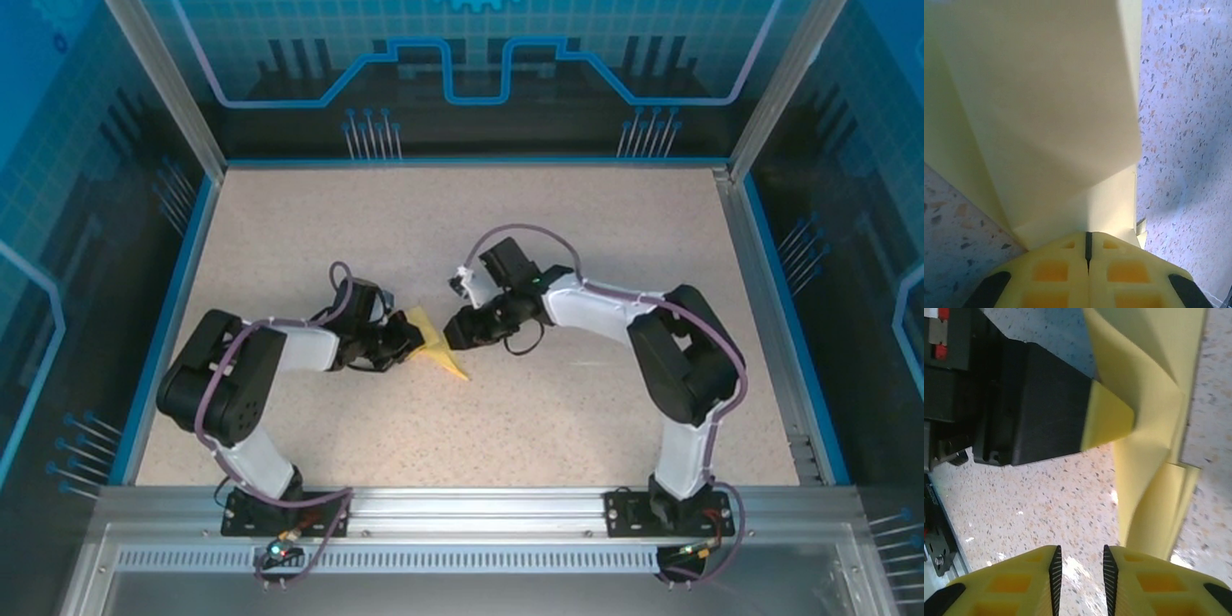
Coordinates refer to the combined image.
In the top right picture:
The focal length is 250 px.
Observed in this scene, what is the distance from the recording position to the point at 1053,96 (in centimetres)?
6.6

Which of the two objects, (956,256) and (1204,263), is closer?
(956,256)

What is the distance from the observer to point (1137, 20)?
0.260 ft

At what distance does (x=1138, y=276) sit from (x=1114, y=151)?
0.041 metres

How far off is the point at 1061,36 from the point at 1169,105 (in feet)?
0.221

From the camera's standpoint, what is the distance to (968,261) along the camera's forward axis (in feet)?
0.207

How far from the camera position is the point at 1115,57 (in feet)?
0.249

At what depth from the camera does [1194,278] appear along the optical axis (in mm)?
261

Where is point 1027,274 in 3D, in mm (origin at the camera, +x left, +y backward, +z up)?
(13, -64, -31)

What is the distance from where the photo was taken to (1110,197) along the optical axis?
96 mm

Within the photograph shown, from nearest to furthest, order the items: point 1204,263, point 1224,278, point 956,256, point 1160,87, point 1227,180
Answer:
point 956,256
point 1160,87
point 1227,180
point 1204,263
point 1224,278

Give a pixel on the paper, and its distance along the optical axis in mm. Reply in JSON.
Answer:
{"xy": [1041, 96], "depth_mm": 63}

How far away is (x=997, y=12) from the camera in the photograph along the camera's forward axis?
5.0 cm

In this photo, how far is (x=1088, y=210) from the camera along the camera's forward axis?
0.089m

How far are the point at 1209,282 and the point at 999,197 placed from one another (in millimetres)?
379

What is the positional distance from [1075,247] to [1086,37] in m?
0.061

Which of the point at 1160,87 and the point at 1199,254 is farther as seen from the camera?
the point at 1199,254

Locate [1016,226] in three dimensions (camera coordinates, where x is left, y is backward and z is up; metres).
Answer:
(0.017, -0.070, -0.020)
